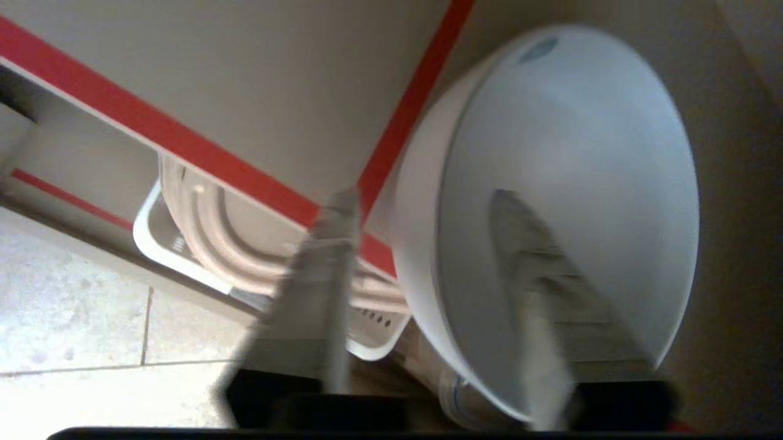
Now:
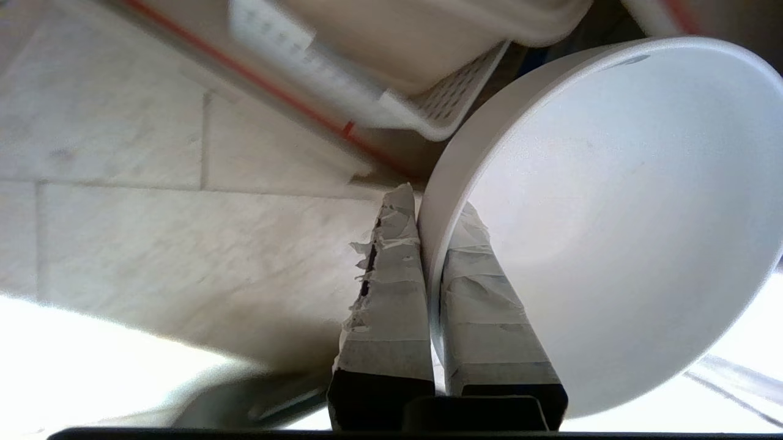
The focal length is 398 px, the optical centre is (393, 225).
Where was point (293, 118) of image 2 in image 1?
[236, 305]
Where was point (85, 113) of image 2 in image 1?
[17, 301]
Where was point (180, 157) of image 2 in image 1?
[120, 334]
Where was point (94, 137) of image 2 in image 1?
[24, 324]
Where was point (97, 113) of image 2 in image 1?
[31, 300]
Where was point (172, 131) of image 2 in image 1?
[113, 309]
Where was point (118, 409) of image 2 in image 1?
out of view
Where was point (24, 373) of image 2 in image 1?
out of view
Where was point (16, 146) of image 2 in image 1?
out of view
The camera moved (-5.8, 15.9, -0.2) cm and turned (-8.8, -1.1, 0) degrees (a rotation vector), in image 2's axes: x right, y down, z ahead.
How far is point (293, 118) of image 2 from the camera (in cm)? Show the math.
Match in image 1: (236, 305)
Lens distortion: small
With the camera's turn undone = (236, 305) rotated by (8.8, 1.1, 0) degrees = (248, 242)
Shift in y = 242 - 118 = 124 px
Pixels from centre = 242 - 225 = 17 px
Depth = (focal length * move down - pixels from centre * move ahead) / shift = (398 * 15.9 - 17 * (-0.2)) / 124 = (6328.2 - (-3.4)) / 124 = 6331.6 / 124 = 51.1 cm
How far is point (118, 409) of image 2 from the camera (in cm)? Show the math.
Match in image 1: out of view, so can't triangulate
Depth ~ 56.0 cm
